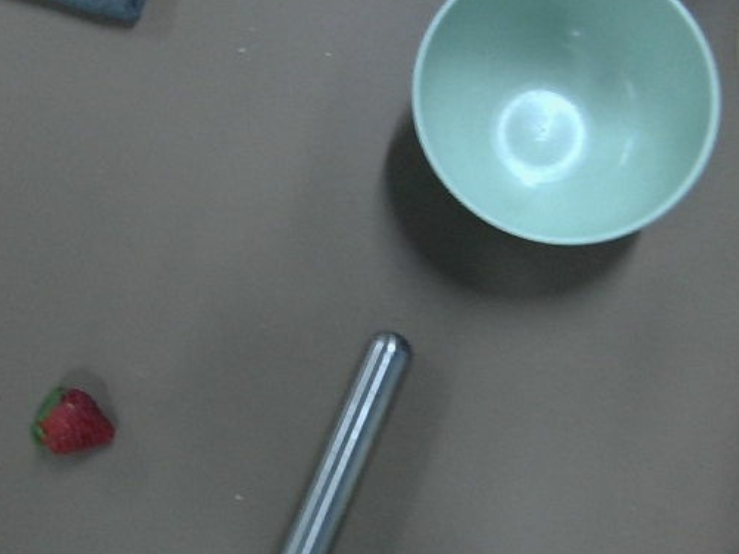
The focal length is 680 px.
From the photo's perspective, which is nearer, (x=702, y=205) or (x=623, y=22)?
(x=623, y=22)

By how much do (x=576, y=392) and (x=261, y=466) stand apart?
163 mm

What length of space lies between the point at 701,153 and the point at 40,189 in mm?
330

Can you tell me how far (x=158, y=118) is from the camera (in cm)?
36.9

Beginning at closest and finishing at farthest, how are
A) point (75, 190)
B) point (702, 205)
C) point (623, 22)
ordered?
point (623, 22) < point (702, 205) < point (75, 190)

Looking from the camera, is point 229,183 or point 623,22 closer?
point 623,22

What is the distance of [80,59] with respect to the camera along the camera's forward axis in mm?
375

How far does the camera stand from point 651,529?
0.333 m

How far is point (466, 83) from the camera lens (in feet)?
1.119

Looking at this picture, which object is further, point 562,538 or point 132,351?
point 132,351

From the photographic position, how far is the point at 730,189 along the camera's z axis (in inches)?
13.61

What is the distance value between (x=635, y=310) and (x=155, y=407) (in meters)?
0.250

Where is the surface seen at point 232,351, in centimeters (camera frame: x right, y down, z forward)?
(-7.1, 3.9, 35.5)

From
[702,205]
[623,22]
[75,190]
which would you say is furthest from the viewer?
[75,190]

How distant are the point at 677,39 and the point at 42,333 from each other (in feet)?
1.136

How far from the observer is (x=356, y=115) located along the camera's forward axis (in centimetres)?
36.2

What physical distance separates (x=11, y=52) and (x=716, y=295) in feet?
1.305

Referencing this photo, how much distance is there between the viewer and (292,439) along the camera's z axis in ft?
1.143

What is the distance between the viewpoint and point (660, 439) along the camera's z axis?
0.337m

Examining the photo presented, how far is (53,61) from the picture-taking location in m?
0.376

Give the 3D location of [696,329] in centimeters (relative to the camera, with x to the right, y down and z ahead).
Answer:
(16.5, 2.6, 34.1)

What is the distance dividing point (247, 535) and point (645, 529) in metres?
0.197

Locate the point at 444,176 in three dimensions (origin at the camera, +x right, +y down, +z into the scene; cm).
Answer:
(3.3, -4.4, 29.8)
